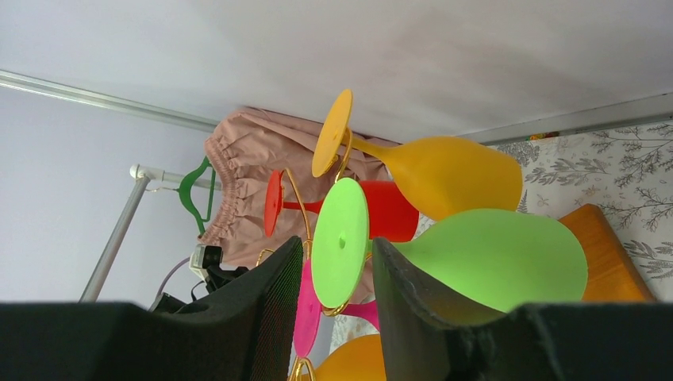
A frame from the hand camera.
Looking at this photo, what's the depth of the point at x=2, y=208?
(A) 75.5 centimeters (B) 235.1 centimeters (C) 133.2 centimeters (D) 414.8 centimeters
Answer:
(A)
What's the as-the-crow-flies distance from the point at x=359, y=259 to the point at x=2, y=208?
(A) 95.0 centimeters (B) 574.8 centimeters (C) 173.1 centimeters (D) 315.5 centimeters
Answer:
(A)
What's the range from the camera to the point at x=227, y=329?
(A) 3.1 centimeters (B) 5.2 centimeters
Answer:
(B)
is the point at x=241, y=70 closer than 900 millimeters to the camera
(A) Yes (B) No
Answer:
(A)
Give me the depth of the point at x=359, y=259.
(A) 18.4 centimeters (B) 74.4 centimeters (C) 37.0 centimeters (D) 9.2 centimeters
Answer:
(A)
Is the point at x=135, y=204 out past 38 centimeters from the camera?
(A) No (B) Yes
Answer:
(B)
